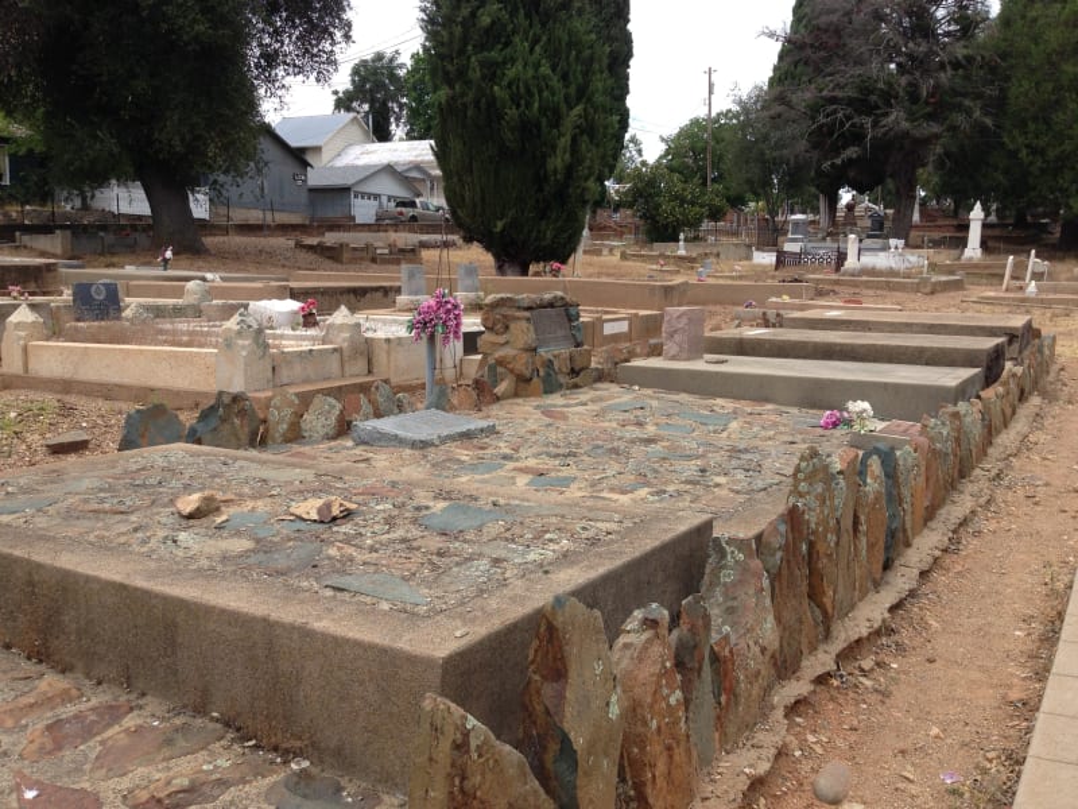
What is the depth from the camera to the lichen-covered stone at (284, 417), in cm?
667.6
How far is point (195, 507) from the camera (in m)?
3.87
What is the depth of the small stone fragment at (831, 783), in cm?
317.6
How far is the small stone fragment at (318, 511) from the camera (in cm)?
391.7
